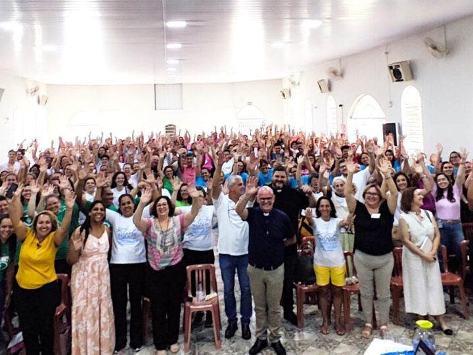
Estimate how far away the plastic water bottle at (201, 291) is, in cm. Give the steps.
Edge pixels: (198, 281), (203, 300)
Physical span ≈ 18.1 cm
Apparent span = sqrt((203 - 198)^2 + (300 - 281)^2) = 20 px
Focal length ≈ 420 px
Distance = focal length * physical span / apparent span = 420 * 18.1 / 20 = 380.1 cm
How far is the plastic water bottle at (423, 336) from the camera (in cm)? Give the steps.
Edge pixels: (420, 319), (420, 351)
Physical span ≈ 17.1 cm
Apparent span = 351 - 319 = 32 px
Distance = focal length * physical span / apparent span = 420 * 17.1 / 32 = 224.4 cm
